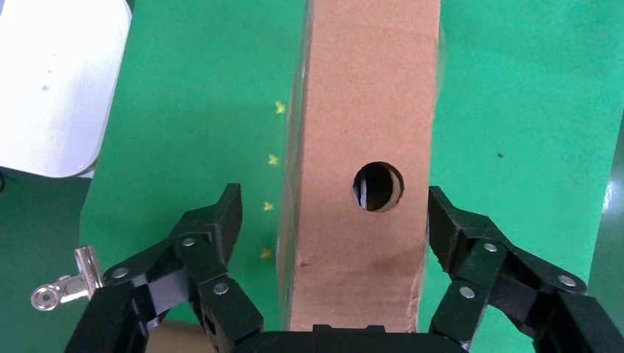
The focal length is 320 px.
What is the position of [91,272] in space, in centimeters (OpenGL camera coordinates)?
(-23.5, -9.8, -33.5)

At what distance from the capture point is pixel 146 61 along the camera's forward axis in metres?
0.358

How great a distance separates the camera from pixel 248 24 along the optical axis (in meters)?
0.366

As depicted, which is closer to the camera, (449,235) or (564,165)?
(449,235)

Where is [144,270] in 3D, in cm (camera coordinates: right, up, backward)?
(-5.1, -2.7, -9.5)

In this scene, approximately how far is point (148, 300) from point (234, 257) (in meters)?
0.269

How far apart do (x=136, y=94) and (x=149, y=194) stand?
113 millimetres

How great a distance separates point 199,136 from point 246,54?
10.8cm

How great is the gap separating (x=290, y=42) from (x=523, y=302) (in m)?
0.346

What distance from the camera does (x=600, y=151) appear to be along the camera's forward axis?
404 mm

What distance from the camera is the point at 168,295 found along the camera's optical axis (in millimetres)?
101

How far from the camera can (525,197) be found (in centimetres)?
39.9

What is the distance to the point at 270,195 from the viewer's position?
36.0 centimetres

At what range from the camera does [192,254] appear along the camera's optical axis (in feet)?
0.334

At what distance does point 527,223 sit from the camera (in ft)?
1.306

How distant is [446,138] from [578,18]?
0.235 m

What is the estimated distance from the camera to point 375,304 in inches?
4.61

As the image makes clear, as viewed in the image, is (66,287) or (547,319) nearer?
(547,319)

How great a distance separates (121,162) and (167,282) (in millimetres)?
311

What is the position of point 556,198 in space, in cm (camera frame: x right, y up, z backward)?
(30.5, -2.3, -40.0)
